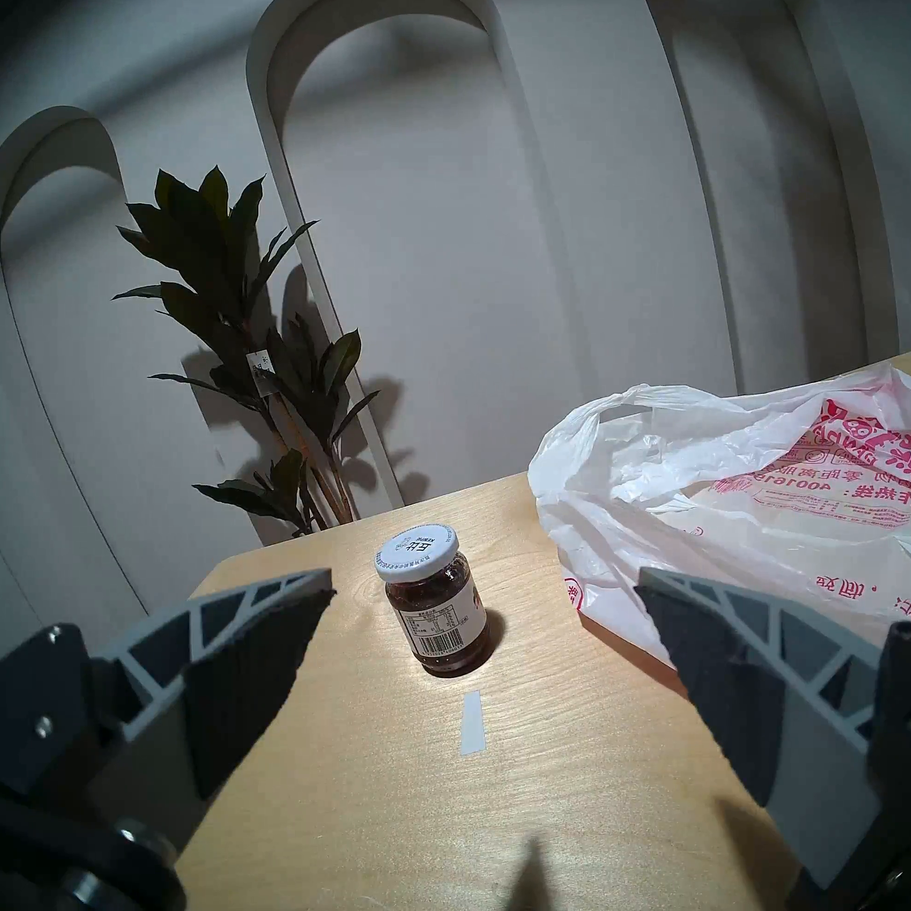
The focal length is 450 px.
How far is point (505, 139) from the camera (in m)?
1.447
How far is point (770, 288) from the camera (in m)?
1.666
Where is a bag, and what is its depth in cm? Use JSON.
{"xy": [874, 495], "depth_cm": 32.4}
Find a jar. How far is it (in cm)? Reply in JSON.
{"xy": [434, 600], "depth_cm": 27.5}
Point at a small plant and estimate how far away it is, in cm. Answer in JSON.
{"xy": [203, 239], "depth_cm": 102.4}
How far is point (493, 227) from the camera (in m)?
1.528
